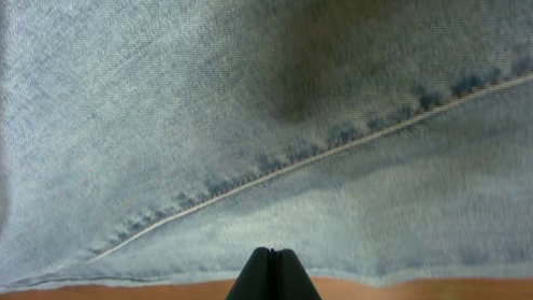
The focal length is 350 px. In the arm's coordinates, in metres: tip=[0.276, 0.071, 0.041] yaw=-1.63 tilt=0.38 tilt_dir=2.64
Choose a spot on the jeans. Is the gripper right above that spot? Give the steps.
Jeans: pixel (342, 104)
Spot straight below the gripper: (296, 141)
Error right in the picture ≈ 0.014 m
Error up in the picture ≈ 0.020 m
Picture right, in the arm's axes = (cos(yaw), sin(yaw)) = (cos(-1.63), sin(-1.63)) = (-0.059, -0.998)
Picture up, in the arm's axes = (-sin(yaw), cos(yaw)) = (0.998, -0.059)
Move = error right * picture right + error up * picture up = 0.014 * (-0.059, -0.998) + 0.020 * (0.998, -0.059) = (0.019, -0.015) m
Goal = tip + move = (0.276, 0.071) + (0.019, -0.015) = (0.295, 0.056) m
Length of the move = sqrt(0.019^2 + (-0.015)^2) = 0.024 m
Lined up (within 0.02 m)? 0.024 >= 0.02, so no
